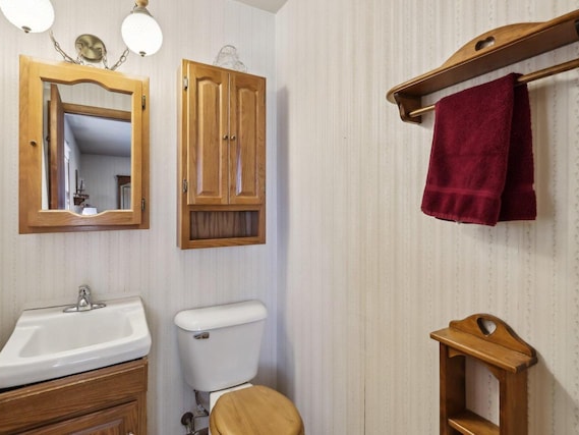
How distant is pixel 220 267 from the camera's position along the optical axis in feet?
5.70

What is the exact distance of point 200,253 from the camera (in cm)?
168

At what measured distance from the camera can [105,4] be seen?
4.64 ft

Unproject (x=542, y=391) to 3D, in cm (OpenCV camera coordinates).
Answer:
(62, 43, 77)

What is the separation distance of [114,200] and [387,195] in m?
1.22

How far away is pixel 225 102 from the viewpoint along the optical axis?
152 centimetres

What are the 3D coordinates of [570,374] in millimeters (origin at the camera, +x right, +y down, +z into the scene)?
(648, 363, 726)

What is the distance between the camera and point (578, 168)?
2.35 ft

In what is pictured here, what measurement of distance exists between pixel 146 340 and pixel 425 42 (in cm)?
147

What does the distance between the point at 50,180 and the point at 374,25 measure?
1491 millimetres

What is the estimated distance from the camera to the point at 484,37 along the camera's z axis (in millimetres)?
800

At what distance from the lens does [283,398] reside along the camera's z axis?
1409 mm

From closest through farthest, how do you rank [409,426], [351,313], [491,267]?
[491,267] < [409,426] < [351,313]

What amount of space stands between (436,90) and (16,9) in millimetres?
1570

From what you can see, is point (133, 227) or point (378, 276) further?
point (133, 227)

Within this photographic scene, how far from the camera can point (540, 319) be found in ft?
2.53

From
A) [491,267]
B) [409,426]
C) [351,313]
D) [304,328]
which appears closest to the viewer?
[491,267]

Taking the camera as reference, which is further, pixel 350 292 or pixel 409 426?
pixel 350 292

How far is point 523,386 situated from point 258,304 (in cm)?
122

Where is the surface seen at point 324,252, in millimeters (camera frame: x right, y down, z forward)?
(169, 172, 1507)

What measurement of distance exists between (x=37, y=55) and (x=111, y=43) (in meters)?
0.32

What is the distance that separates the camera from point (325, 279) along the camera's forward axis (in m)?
1.50
